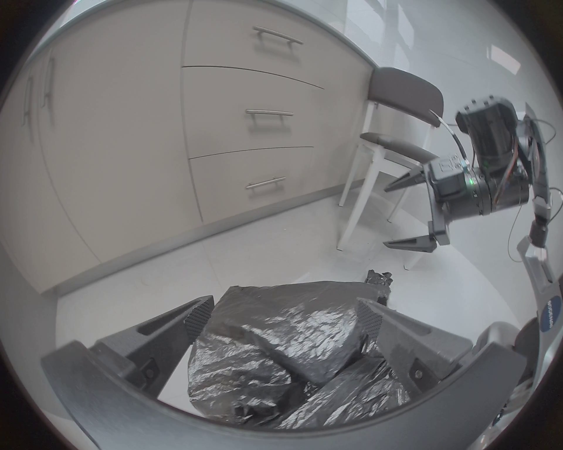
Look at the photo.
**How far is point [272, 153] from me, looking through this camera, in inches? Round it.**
19

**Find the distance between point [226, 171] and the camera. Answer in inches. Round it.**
16

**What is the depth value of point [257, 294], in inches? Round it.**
8

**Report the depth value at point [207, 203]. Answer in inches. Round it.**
17

